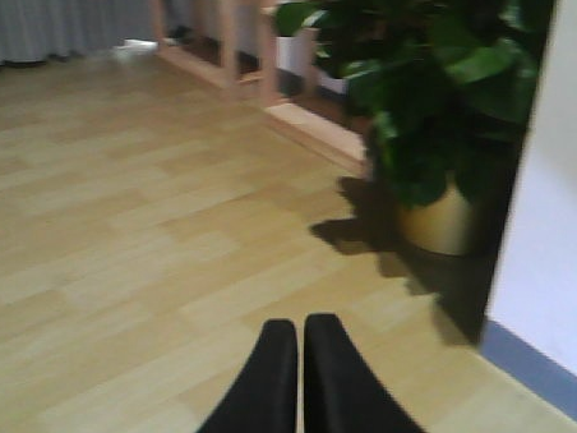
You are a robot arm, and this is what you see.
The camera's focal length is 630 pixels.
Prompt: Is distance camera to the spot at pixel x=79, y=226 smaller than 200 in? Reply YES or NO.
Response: YES

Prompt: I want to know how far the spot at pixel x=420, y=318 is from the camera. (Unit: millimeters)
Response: 1580 mm

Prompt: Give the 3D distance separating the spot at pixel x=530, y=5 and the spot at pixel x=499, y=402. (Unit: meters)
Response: 0.833 m

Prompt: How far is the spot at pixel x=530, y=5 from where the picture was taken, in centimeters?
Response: 128.8 cm

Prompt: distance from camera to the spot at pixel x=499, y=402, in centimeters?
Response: 135.7 cm

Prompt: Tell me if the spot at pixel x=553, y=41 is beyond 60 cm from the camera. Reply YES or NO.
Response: YES

